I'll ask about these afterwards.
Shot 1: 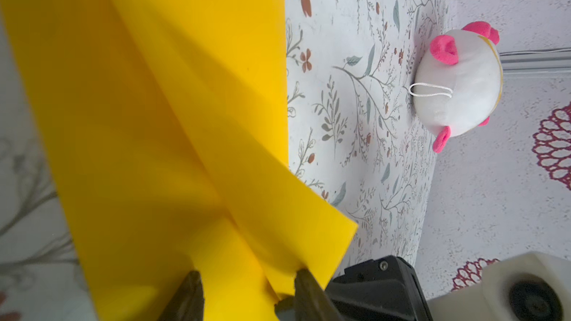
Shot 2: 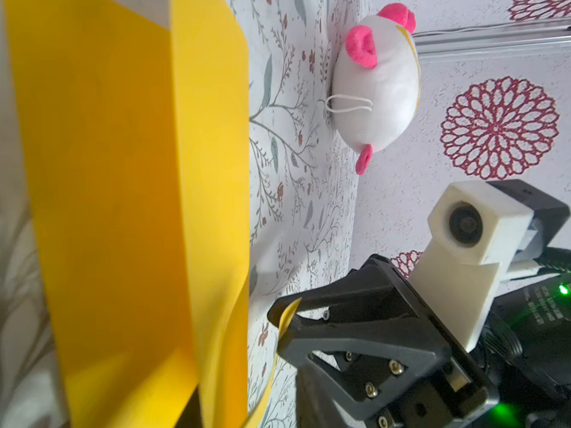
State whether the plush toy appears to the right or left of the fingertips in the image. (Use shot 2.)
right
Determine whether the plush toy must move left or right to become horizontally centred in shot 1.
left
